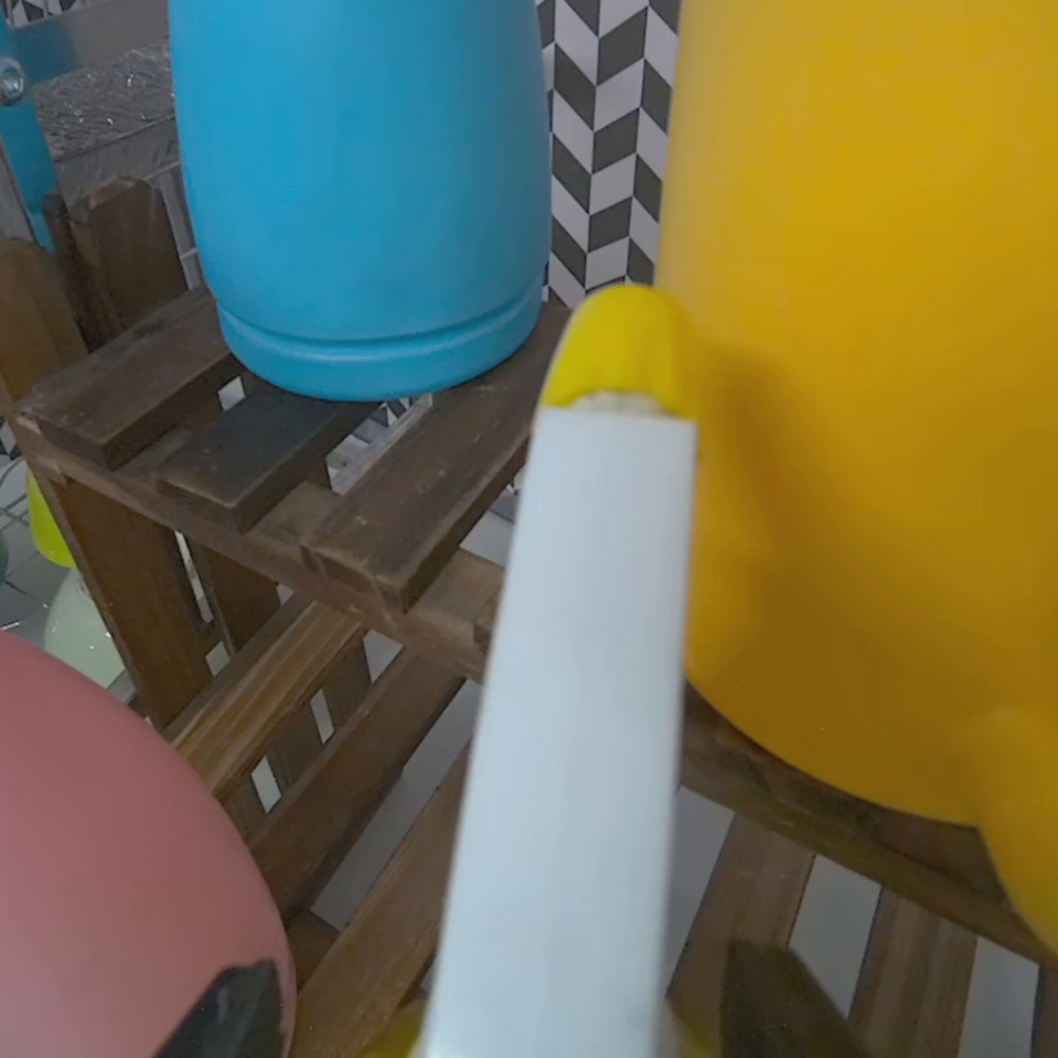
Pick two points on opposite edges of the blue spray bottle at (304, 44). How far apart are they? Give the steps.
Actual span ≈ 7.3 cm
Edges: (172, 54), (539, 28)
Span in the image = √((539 - 172)² + (54 - 28)²) = 368 px
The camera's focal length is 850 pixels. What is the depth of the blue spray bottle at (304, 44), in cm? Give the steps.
Distance from the camera = focal length × actual span / span in the image = 850 × 7.3 / 368 = 16.9 cm
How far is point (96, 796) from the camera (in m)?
0.145
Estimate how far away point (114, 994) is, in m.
0.148
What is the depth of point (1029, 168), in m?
0.079
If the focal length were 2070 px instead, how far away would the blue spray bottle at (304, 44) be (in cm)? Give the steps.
Distance from the camera = focal length × actual span / span in the image = 2070 × 7.3 / 368 = 41.1 cm
